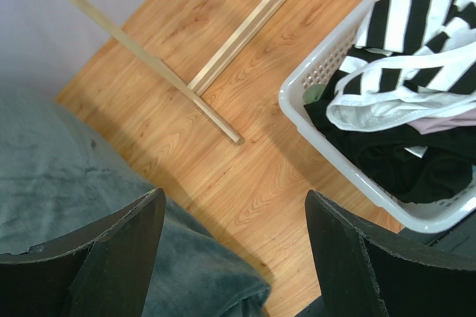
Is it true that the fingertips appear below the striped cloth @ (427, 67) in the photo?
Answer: yes
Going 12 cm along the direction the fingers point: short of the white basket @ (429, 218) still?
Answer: no
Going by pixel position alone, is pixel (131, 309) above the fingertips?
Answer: no
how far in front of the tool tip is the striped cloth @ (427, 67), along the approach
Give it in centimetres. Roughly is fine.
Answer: 17 cm
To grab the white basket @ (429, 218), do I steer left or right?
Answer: right
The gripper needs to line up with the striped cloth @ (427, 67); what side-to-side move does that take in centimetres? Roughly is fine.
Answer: 19 cm to the right
